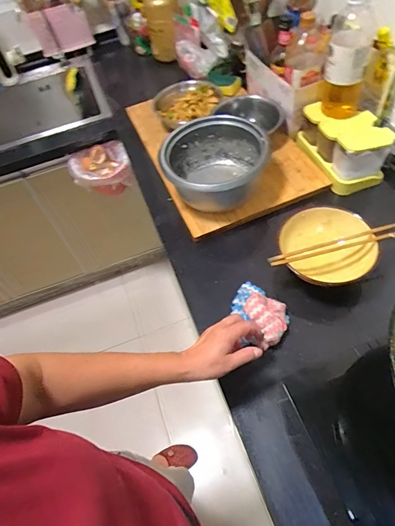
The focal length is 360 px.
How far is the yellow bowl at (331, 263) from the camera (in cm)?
69.8
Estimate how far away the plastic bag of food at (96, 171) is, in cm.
111.5
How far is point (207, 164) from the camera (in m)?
0.751
